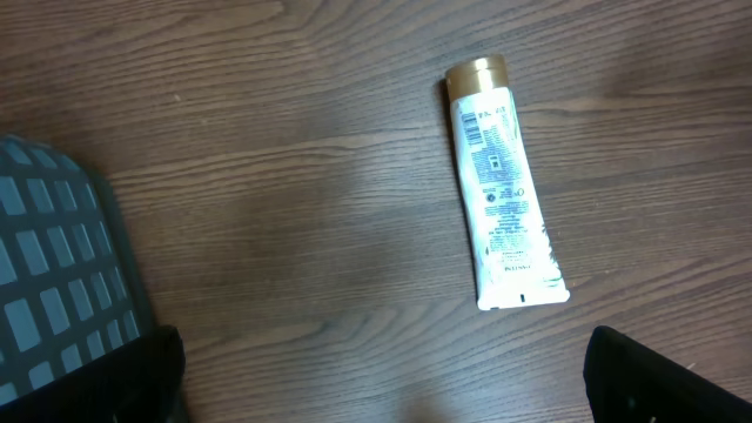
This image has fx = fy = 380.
Input: Taking min over x of the image's centre point and the tube, which would be picked, the object or the centre?
Output: The centre
Input: With image rows numbered from the top starting at zero, is the row number of the tube larger than that of the gold cap at column 476, row 76?
Output: Yes
